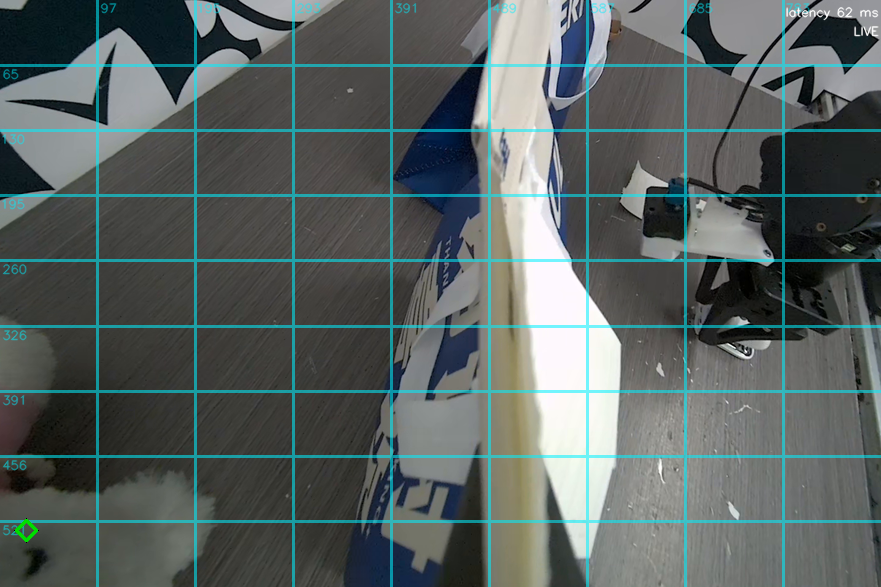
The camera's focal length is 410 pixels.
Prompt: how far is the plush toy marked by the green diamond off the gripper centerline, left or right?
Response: Left 202 mm

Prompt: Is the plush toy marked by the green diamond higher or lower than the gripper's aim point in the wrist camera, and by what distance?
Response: Down 98 mm

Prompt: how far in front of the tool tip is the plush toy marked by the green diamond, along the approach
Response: 41 mm

